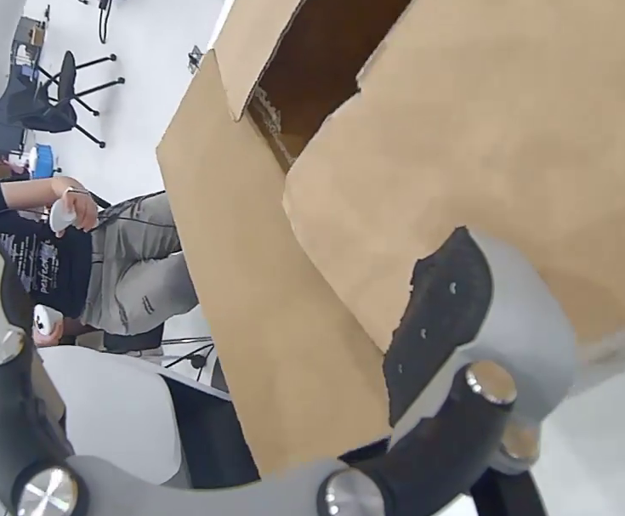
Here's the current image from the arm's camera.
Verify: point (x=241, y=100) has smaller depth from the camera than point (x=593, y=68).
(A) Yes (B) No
(B) No
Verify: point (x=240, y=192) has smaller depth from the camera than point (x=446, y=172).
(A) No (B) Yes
(A) No
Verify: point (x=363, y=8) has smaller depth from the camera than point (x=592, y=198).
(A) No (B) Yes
(A) No
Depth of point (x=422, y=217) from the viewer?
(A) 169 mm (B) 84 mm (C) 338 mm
(A) 169 mm
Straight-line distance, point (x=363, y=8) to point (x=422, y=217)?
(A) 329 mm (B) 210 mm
(B) 210 mm
